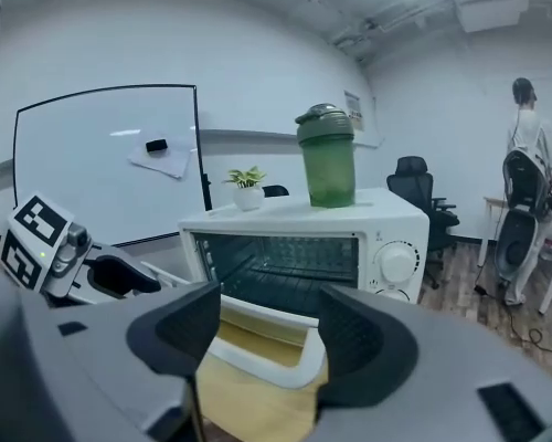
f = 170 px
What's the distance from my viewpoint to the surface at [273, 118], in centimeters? 128.3
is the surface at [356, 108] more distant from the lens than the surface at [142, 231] Yes.
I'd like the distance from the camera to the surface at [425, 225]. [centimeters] 14.6
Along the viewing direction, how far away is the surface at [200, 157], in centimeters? 87.6
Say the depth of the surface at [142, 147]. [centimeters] 68.7
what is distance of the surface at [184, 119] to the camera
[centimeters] 78.0
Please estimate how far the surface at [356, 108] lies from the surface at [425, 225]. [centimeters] 263.6
